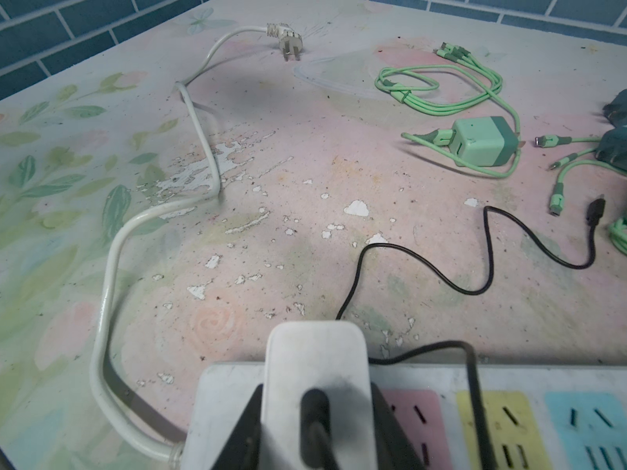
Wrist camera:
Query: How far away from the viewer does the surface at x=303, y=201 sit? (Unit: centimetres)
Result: Approximately 23.8 centimetres.
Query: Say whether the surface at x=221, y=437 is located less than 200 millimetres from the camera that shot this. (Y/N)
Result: Y
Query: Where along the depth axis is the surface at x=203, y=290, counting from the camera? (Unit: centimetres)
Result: Its depth is about 19.3 centimetres.
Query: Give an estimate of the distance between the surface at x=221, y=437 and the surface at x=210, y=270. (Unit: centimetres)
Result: Around 11.5 centimetres.
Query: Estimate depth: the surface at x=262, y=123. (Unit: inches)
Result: I'd say 12.1 inches.
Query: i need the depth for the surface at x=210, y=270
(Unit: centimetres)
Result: Close to 20.2 centimetres.
